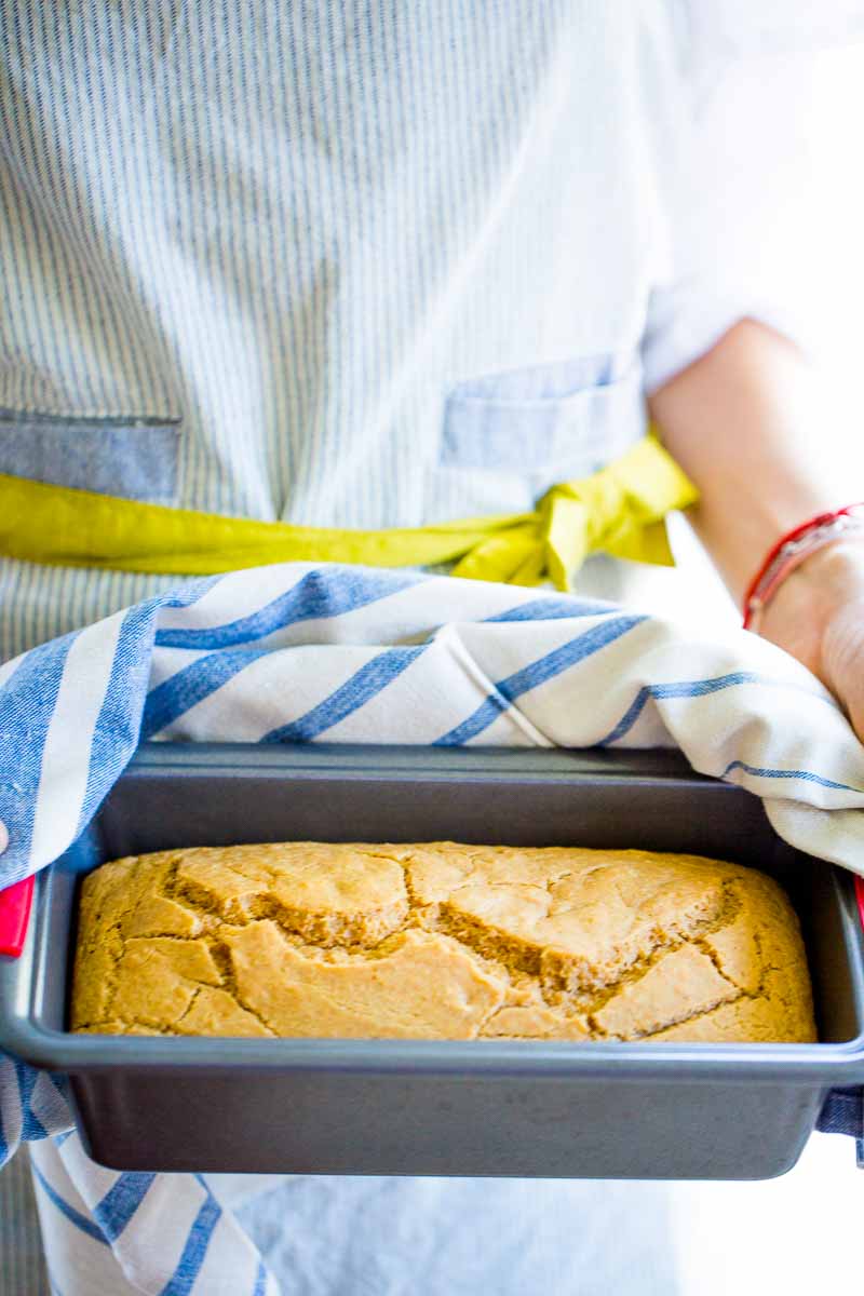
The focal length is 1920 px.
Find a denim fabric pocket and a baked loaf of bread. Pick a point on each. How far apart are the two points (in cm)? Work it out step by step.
Denim fabric pocket: pixel (545, 419), depth: about 75.5 cm
Baked loaf of bread: pixel (441, 946), depth: about 60.9 cm
Gap across the image: about 19.0 cm
Depth gap = 75.5 - 60.9 = 14.6 cm
Straight-line distance = sqrt(gap across the image^2 + depth gap^2) = sqrt(19.0^2 + 14.6^2) = 24.0 cm
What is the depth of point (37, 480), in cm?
71.3
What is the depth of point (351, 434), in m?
0.712
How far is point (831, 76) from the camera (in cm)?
80.3
